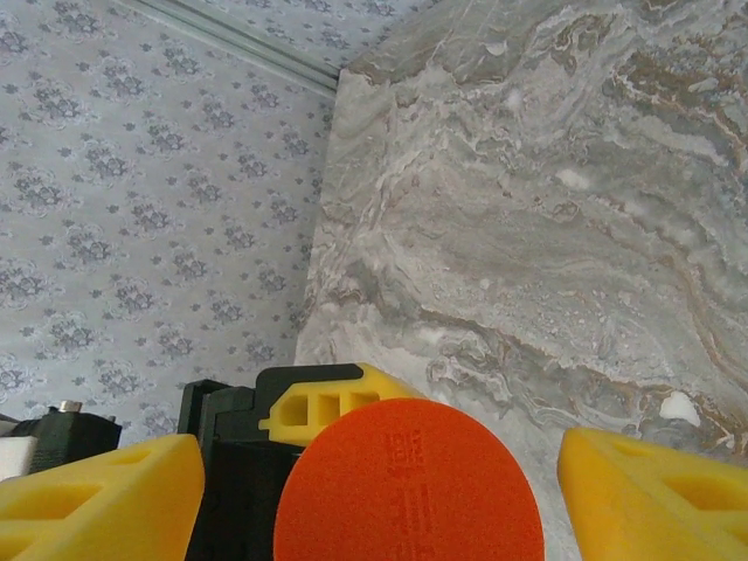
- side offset the round cap near (x=409, y=484): 5mm right
